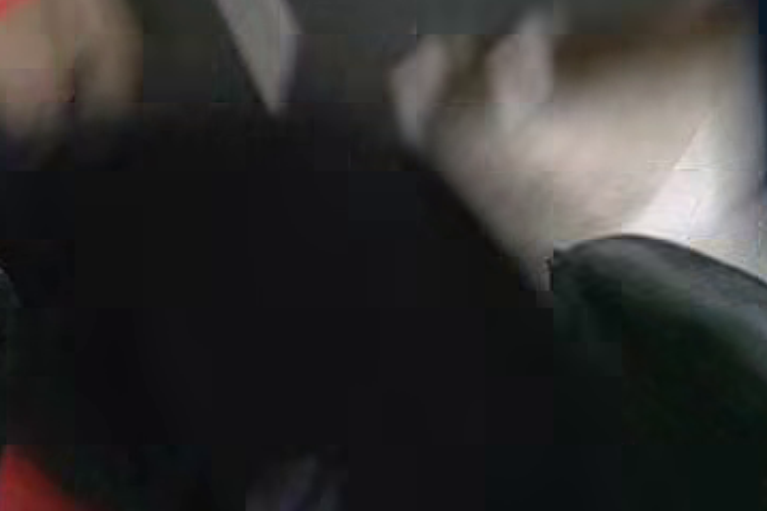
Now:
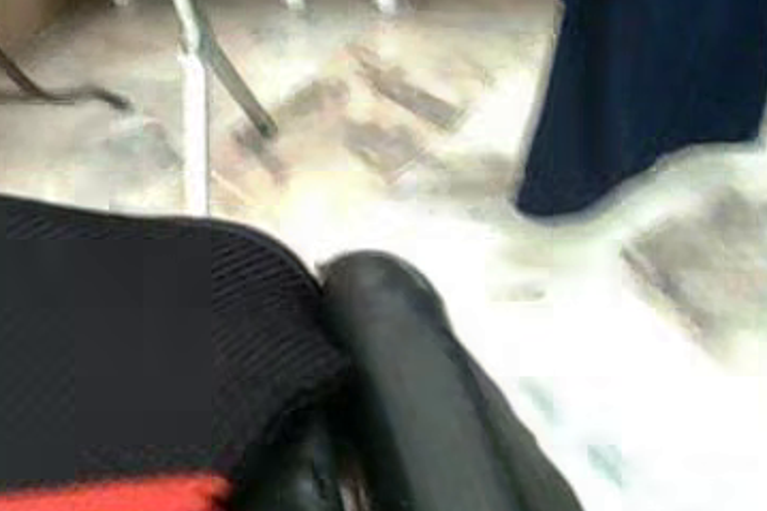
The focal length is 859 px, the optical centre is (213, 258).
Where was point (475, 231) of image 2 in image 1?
hidden
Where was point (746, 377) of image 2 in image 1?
out of view
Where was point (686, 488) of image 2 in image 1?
out of view
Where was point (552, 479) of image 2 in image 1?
on the gripper
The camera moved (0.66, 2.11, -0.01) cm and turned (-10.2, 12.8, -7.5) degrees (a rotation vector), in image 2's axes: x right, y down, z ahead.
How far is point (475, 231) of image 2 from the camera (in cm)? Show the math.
In image 1: hidden, so can't triangulate
Estimated depth ~ 112.5 cm
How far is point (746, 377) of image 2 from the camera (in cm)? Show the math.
In image 1: out of view, so can't triangulate
Estimated depth ~ 89.7 cm
